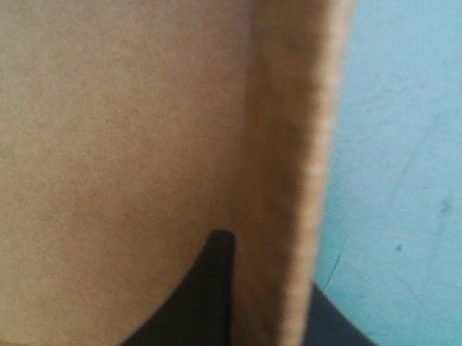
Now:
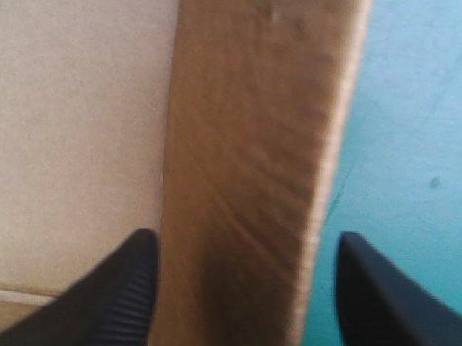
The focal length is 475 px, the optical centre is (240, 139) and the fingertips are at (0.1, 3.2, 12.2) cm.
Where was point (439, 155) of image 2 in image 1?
[399, 230]
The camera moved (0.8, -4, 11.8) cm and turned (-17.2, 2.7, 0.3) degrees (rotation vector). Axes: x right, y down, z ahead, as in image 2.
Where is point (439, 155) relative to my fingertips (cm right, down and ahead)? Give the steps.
In image 1: (399, 230)
Lens distortion: small
Without the rotation = (399, 230) rotated by (17.2, -2.7, -0.3) degrees = (373, 85)
Parallax in y = 85 − 155 = -70 px
Pixels from centre = 85 − 139 = -54 px
Depth = (focal length × move down − pixels from centre × move ahead) / parallax = (475 × (-4) − (-54) × 11.8) / (-70) = (-1900 − (-637.2)) / (-70) = -1262.8 / (-70) = 18.0 cm
Right of the camera = (x − centre x) × depth / focal length = (439 − 240) × 18.0 / 475 = 7.5 cm
Down from the camera = (y − centre y) × depth / focal length = (155 − 139) × 18.0 / 475 = 0.6 cm
From the fingertips = (right, down, depth) − fingertips = (7.5, 0.6, 18.0) − (0.1, 3.2, 12.2) = (7.4, -2.6, 5.8) cm
Between the fingers? no
